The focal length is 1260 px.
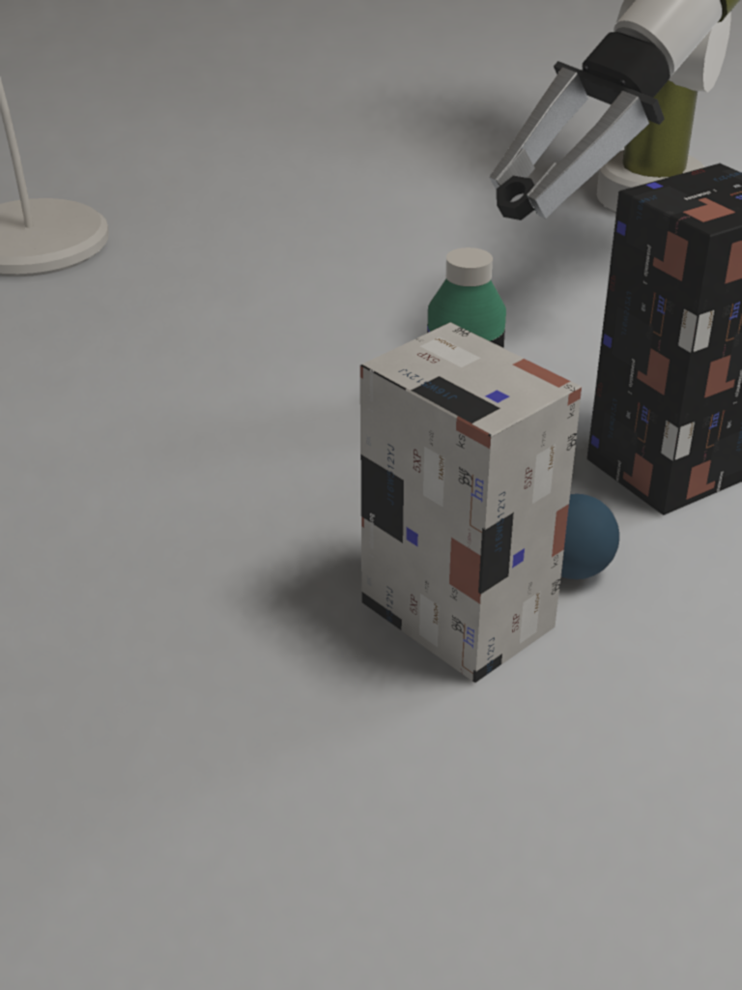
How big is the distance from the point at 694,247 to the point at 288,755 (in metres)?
0.350

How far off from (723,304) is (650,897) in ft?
1.097

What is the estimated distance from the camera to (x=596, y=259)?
1090mm

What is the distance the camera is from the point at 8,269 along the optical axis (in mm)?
1057

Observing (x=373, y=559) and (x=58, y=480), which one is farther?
(x=58, y=480)

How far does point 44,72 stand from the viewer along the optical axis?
150.8 cm

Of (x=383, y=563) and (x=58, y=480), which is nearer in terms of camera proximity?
(x=383, y=563)

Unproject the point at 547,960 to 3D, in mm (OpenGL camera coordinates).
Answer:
(75, -198, -538)

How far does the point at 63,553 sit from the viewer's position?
2.503 feet

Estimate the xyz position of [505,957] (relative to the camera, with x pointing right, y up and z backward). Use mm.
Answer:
(58, -197, -539)

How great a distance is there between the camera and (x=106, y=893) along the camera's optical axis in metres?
0.565

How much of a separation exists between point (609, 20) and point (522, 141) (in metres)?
0.915

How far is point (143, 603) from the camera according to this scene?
725 millimetres

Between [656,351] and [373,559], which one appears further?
[656,351]

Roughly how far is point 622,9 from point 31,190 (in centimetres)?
57.3

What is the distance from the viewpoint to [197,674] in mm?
678

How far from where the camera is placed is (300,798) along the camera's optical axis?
60.9 centimetres
